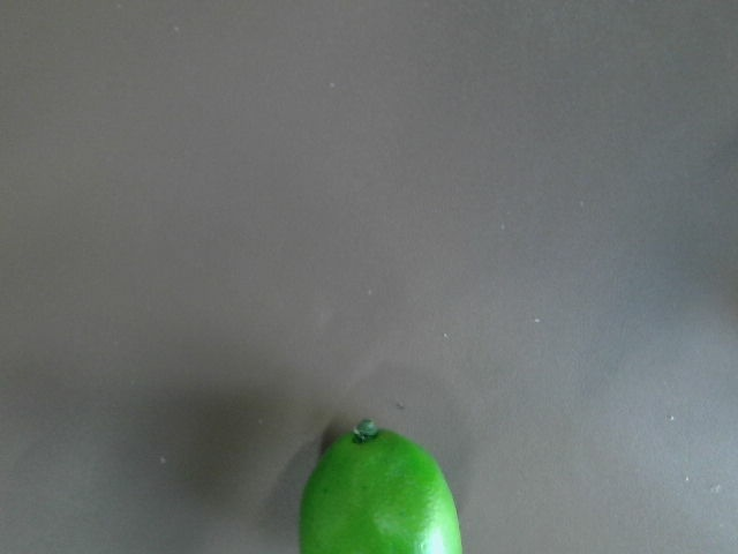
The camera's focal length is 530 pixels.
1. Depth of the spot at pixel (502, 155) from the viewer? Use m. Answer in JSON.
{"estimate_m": 0.183}
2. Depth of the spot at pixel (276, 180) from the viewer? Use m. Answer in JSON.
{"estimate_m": 0.181}
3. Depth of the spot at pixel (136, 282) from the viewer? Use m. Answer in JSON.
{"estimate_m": 0.185}
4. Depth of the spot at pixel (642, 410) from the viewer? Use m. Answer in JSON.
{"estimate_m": 0.201}
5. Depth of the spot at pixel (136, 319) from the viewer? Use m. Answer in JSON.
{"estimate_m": 0.188}
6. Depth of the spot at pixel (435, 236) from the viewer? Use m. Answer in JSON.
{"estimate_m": 0.187}
